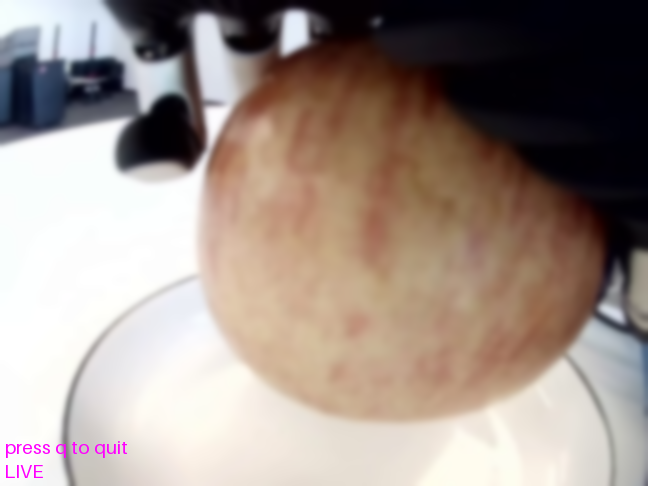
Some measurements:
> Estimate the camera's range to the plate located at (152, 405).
~13.1 centimetres
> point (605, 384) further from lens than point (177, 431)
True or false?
true
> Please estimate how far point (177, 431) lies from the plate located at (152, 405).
~1.3 centimetres
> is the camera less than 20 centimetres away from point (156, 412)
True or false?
true
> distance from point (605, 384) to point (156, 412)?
~21.7 centimetres
